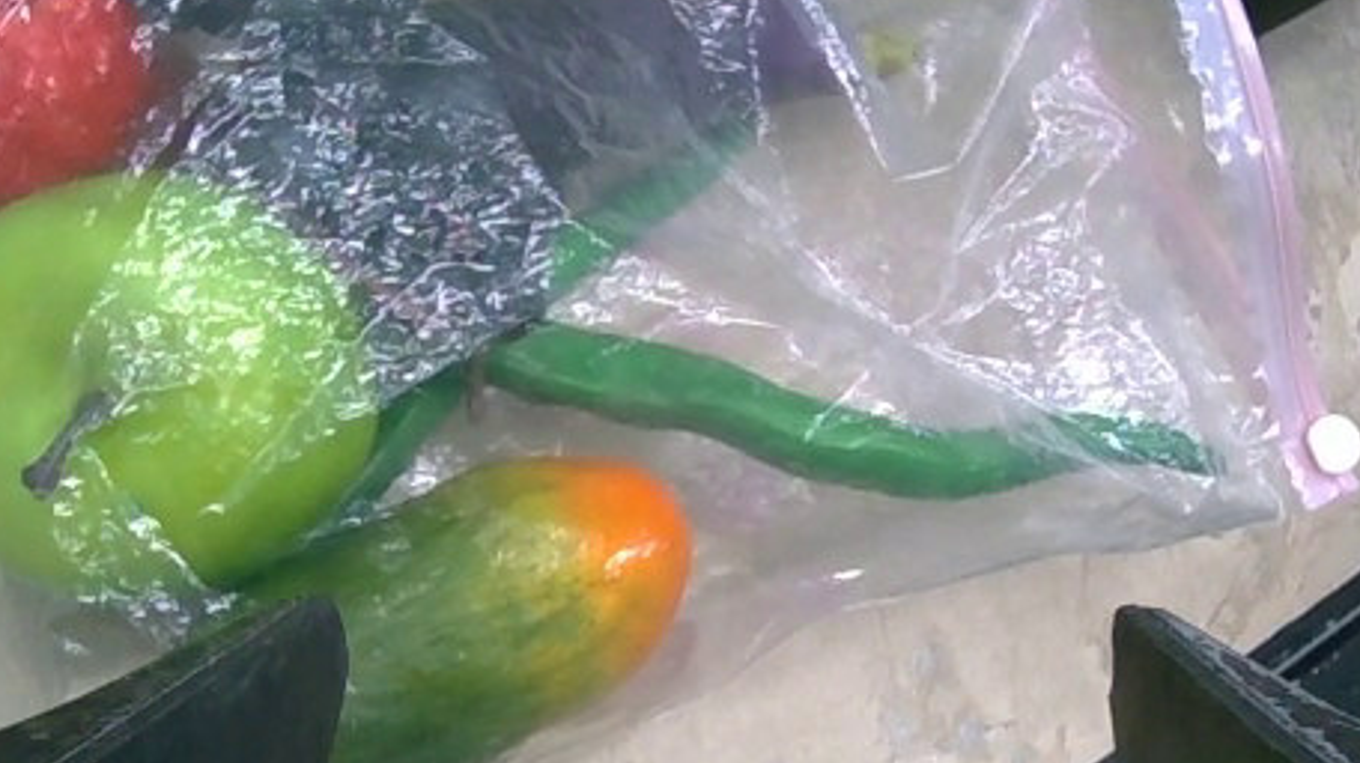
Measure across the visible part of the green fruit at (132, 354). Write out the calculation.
Real size ≈ 7.1 cm
Endpoints: (132, 177), (132, 594)
Size in pixels = 594 - 177 = 417 px
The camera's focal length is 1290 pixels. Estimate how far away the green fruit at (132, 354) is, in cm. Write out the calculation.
Depth = focal length * real size / size in pixels = 1290 * 7.1 / 417 = 22.0 cm
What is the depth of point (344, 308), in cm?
23.2
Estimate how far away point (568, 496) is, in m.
0.258
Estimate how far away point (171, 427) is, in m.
0.210
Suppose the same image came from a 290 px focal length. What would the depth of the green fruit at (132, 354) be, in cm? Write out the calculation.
Depth = focal length * real size / size in pixels = 290 * 7.1 / 417 = 4.9 cm
